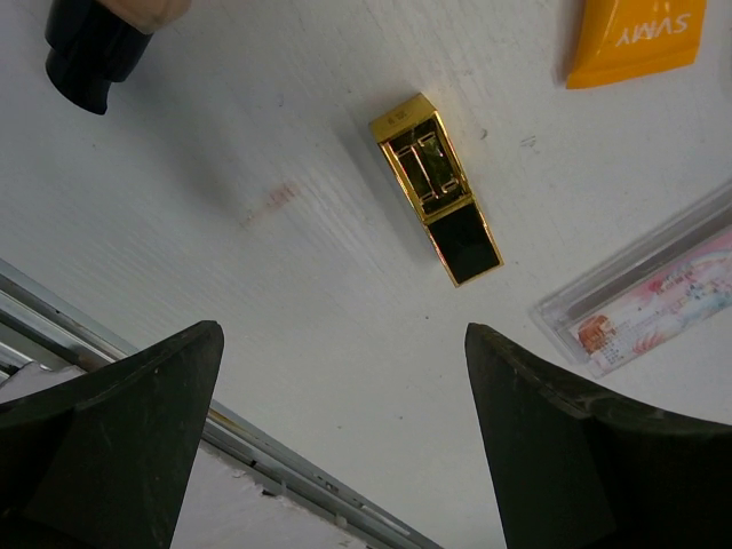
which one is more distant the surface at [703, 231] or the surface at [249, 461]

The surface at [249, 461]

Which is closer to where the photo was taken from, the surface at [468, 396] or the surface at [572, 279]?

The surface at [572, 279]

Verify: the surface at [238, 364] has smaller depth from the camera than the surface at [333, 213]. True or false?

False

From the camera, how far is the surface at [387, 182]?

18.4 centimetres

